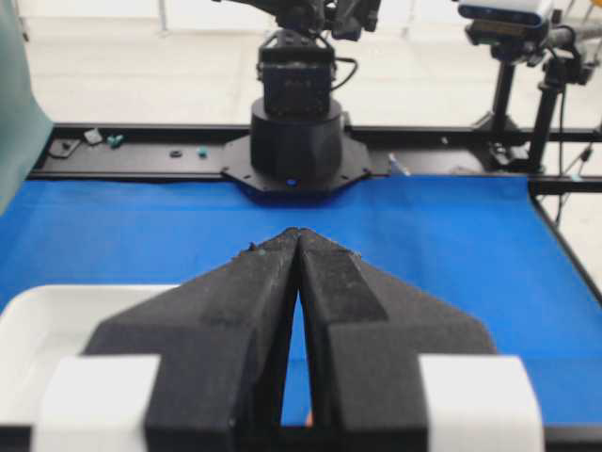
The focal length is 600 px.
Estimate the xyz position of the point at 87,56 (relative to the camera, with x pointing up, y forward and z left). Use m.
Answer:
(0.997, 3.605, 1.227)

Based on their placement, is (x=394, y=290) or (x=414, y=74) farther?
(x=414, y=74)

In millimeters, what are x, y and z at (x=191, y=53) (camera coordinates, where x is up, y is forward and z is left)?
(1051, 3721, 615)

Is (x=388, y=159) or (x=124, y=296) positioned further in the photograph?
(x=388, y=159)

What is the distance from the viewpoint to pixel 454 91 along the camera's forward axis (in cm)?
314.8

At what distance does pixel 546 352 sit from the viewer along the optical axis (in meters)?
0.526

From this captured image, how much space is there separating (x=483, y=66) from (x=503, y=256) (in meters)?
3.186

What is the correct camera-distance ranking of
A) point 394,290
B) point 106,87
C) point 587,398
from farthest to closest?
point 106,87 → point 587,398 → point 394,290

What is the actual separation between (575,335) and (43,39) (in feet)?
13.361

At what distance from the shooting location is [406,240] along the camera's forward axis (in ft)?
2.218

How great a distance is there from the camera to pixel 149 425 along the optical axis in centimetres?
7.2

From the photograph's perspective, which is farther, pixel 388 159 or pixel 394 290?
pixel 388 159

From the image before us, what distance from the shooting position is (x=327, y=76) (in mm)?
705

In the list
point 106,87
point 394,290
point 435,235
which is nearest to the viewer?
point 394,290

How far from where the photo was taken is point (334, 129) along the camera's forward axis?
739 millimetres

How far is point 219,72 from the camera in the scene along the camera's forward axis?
3415 millimetres

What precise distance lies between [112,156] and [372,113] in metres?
2.161

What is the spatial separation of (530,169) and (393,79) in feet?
8.428

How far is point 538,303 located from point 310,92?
1.137ft

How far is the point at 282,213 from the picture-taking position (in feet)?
2.361

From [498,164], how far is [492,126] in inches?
3.16

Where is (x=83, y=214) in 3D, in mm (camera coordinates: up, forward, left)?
(9, 708, 245)

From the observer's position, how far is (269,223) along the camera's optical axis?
0.700 metres
